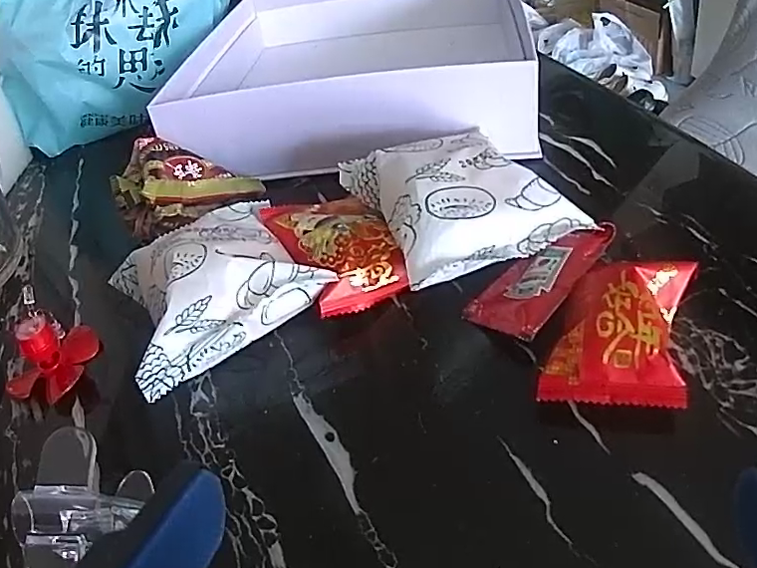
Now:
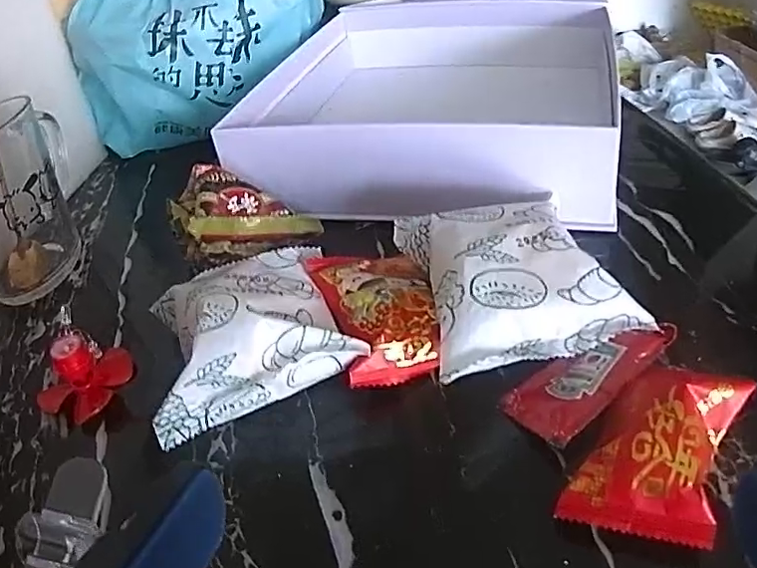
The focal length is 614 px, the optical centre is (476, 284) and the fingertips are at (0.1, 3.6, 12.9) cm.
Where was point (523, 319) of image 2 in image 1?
[478, 227]
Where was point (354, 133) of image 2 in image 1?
[286, 91]
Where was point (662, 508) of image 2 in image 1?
[634, 377]
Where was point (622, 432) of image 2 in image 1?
[584, 317]
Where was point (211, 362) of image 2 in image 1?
[188, 307]
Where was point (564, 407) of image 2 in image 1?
[525, 305]
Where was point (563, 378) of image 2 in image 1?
[518, 283]
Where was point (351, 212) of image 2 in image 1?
[289, 170]
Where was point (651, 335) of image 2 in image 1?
[593, 234]
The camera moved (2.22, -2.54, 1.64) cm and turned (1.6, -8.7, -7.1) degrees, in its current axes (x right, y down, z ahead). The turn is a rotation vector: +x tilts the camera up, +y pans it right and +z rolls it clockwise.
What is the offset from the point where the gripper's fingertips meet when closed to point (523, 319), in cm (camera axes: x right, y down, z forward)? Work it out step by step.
In image 1: (478, 227)
Lens distortion: small
Corrected for the turn = (478, 227) rotated by (-1.6, 8.7, 7.1) degrees = (578, 250)
Shift in y = 250 - 319 = -69 px
Pixels from centre = 250 - 284 = -34 px
Depth = (focal length * move down - pixels from centre * move ahead) / shift = (614 * (-2.54) - (-34) * 1.64) / (-69) = (-1559.56 - (-55.76)) / (-69) = -1503.8 / (-69) = 21.8 cm
Right of the camera = (x - centre x) * depth / focal length = (523 - 476) * 21.8 / 614 = 1.7 cm
Down from the camera = (y - centre y) * depth / focal length = (319 - 284) * 21.8 / 614 = 1.2 cm
From the fingertips = (right, down, depth) - fingertips = (1.7, 1.2, 21.8) - (0.1, 3.6, 12.9) = (1.6, -2.4, 8.9) cm
If I closed now, would that point be between the fingertips? no
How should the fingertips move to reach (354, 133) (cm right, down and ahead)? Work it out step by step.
In image 1: (286, 91)
Lens distortion: too large to triangulate
Depth ~ 29.9 cm
Right of the camera ~ -6.2 cm
Down from the camera ~ -7.7 cm
From the fingertips = (right, down, depth) - fingertips = (-6.2, -7.7, 29.9) - (0.1, 3.6, 12.9) = (-6.3, -11.3, 17.0) cm
If I closed now, would that point be between the fingertips? no
